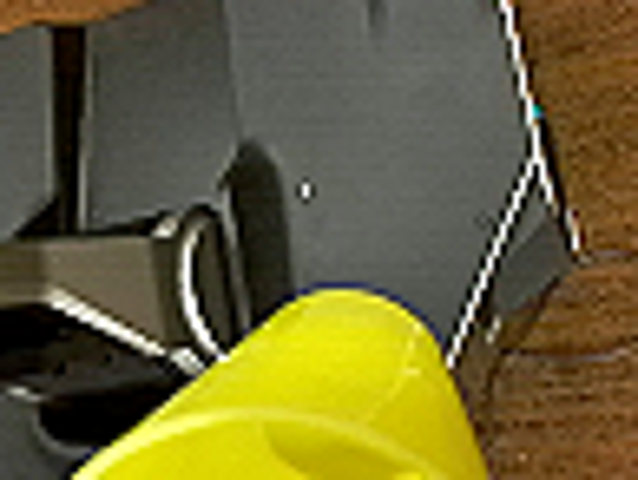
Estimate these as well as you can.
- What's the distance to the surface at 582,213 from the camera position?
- Estimated at 574 millimetres.
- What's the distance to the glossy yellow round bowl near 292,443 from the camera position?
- Estimated at 150 millimetres.
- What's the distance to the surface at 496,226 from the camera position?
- Estimated at 406 millimetres.
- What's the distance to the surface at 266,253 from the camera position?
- Estimated at 463 millimetres.
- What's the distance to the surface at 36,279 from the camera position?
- Estimated at 333 millimetres.
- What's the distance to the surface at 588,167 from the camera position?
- Estimated at 592 millimetres.
